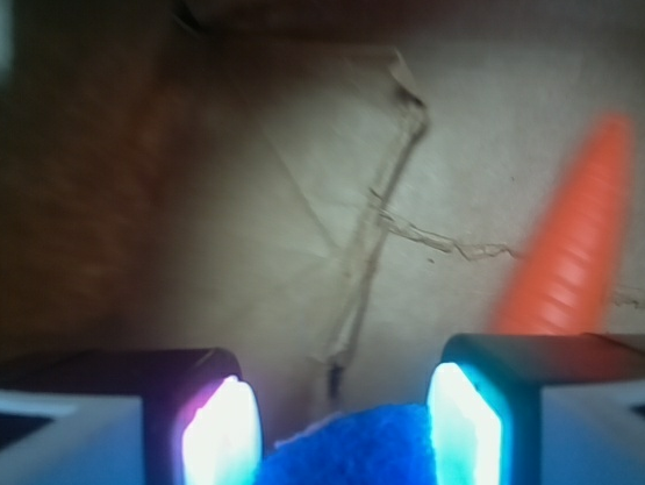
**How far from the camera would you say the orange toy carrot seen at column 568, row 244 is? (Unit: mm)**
118

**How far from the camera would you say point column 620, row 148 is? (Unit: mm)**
118

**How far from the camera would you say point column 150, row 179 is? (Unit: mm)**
153

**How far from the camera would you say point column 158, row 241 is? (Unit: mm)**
155

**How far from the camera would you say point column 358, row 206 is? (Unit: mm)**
138

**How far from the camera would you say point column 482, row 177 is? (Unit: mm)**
129

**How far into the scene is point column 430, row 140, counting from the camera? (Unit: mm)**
133

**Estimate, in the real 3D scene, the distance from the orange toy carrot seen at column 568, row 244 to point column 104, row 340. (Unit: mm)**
172

